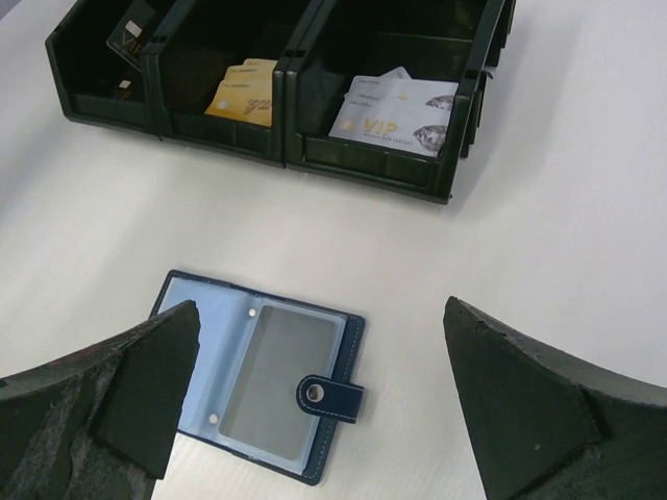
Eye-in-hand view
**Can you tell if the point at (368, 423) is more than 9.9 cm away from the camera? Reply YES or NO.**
YES

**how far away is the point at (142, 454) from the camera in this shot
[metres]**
0.102 m

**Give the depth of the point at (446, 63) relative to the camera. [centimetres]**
33.4 cm

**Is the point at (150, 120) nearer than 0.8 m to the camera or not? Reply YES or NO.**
YES

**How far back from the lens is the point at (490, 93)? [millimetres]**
321 mm

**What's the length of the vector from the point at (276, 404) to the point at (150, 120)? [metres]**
0.248 m

